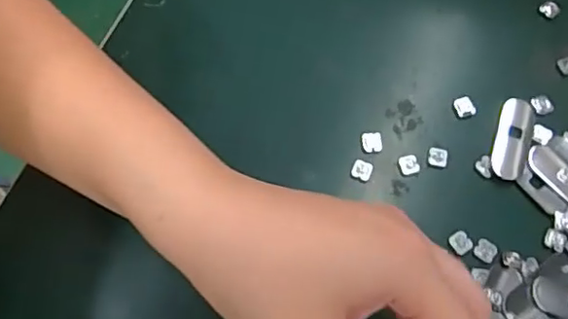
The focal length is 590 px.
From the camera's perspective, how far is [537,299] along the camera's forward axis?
0.295m

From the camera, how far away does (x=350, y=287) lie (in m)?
0.192

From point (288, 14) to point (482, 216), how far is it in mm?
165

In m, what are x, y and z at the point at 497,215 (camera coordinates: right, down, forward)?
(0.113, 0.030, 0.312)

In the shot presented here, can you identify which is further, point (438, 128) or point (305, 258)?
point (438, 128)

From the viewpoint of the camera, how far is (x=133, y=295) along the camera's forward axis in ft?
0.996

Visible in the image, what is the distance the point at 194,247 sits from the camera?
0.670 feet

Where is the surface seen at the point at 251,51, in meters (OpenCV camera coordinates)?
(-0.019, -0.064, 0.349)

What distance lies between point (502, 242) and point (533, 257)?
17mm

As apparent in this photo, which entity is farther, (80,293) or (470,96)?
(470,96)

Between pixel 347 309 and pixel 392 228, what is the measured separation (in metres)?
0.031

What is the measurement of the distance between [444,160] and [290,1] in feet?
0.448

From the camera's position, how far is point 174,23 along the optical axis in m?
0.352

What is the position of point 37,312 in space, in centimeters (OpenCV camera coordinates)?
(-12.3, 7.7, 29.5)

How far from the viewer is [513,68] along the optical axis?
34.8 cm

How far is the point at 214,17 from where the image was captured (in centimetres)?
35.9

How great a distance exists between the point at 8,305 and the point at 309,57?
0.210 meters

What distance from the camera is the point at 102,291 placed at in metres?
0.303

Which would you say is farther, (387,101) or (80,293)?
(387,101)

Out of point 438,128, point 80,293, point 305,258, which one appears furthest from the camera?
point 438,128

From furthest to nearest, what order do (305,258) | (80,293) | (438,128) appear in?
1. (438,128)
2. (80,293)
3. (305,258)

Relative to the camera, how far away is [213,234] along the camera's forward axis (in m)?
0.202

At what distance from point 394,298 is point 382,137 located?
147 mm
